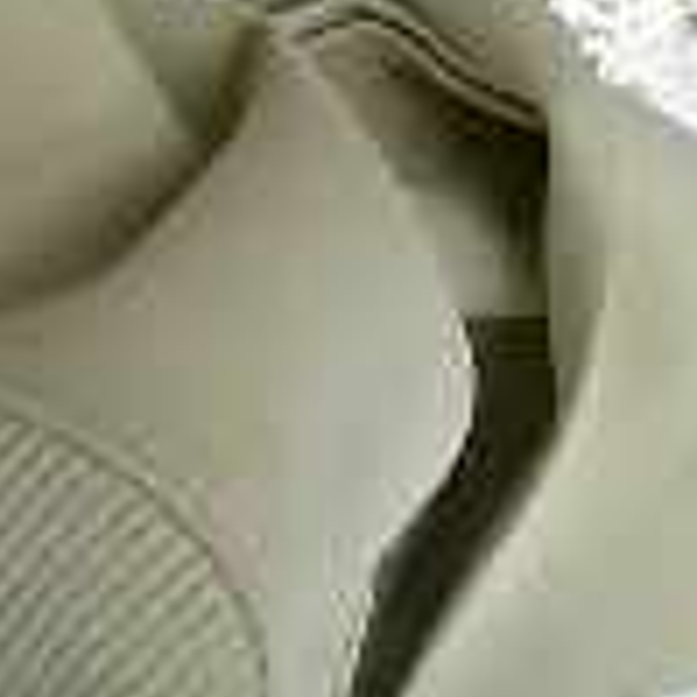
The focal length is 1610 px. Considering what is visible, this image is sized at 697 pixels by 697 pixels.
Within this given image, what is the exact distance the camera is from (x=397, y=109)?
325 millimetres

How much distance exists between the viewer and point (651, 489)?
352 mm

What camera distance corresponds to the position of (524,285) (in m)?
0.333

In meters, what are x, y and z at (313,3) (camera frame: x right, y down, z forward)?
(-0.007, -0.065, 0.318)

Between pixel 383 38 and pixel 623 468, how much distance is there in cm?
10.1

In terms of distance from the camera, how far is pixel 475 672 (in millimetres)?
377

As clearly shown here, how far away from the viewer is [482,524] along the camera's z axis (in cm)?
36.9

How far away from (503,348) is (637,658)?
0.287 ft

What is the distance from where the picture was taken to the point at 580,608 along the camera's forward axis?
36.9 centimetres

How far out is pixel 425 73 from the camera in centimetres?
31.7

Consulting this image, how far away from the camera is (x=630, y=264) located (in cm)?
30.5

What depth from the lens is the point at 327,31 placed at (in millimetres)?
319

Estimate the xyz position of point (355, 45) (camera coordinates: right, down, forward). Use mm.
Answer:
(1, -57, 319)

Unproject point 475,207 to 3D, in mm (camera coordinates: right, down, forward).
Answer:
(25, -27, 327)

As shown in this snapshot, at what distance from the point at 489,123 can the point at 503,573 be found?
97mm

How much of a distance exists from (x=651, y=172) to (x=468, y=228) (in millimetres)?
40

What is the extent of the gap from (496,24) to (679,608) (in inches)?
5.84
